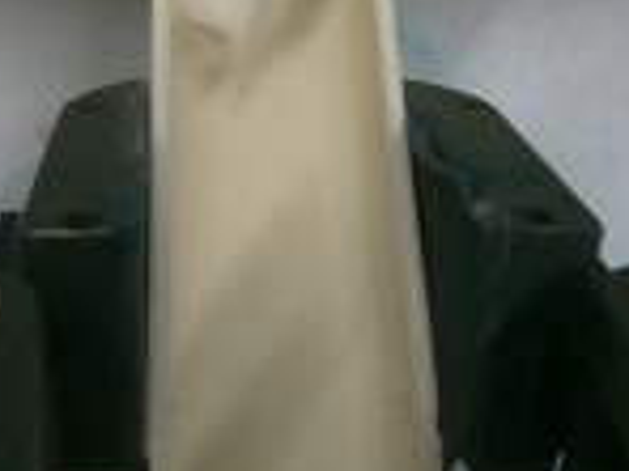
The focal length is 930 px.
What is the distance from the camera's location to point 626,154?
0.125 meters

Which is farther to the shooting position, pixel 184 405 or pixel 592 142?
pixel 592 142

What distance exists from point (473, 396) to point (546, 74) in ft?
0.191

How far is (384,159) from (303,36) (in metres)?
0.019

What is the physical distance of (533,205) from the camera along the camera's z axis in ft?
0.263

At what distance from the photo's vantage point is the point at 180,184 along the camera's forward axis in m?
0.103

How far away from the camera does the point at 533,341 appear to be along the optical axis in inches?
3.17

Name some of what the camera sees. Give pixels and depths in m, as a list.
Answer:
- cream dustpan (286, 350): 0.100 m

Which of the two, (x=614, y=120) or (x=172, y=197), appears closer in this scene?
(x=172, y=197)

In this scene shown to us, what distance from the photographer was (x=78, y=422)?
0.256 ft

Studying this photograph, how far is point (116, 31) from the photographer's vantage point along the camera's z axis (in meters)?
0.119

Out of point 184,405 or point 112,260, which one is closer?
point 112,260

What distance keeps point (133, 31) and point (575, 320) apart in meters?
0.068

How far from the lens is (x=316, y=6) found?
0.108 metres

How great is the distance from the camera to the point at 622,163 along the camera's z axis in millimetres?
124

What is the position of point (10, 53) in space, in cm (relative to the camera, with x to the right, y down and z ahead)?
(-4.0, -2.4, 11.8)

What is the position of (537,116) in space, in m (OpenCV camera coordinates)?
(0.029, -0.016, 0.124)

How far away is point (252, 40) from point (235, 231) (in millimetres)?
23
